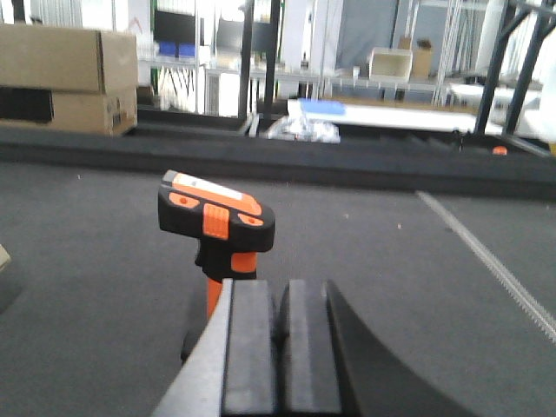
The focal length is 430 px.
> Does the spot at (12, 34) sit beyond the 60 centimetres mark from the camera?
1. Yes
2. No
1.
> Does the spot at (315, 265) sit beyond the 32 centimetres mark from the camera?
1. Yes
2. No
1.
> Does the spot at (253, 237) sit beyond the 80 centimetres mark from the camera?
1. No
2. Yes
1.
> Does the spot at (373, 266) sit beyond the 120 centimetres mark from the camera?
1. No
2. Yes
1.
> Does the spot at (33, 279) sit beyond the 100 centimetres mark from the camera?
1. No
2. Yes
1.
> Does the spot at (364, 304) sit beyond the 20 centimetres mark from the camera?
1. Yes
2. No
1.
